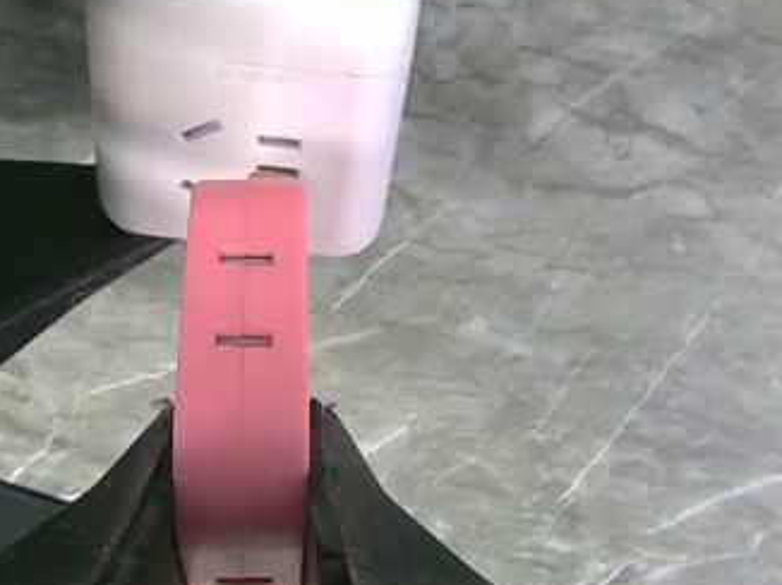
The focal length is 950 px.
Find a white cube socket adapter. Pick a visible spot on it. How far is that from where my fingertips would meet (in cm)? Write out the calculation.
Where the fingertips would meet: at (247, 426), depth: about 14.9 cm
White cube socket adapter: at (250, 56), depth: about 15.8 cm
Forward = object depth - fingertip depth = 15.8 - 14.9 = 0.9 cm
Right of the fingertips: about 0.0 cm
Down from the fingertips: about -6.1 cm
Straight-line distance = sqrt(forward^2 + right^2 + down^2) = sqrt(0.9^2 + 0.0^2 + (-6.1)^2) = 6.2 cm
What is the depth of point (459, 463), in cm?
30.1
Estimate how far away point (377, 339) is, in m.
0.27
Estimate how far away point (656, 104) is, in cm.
22.0
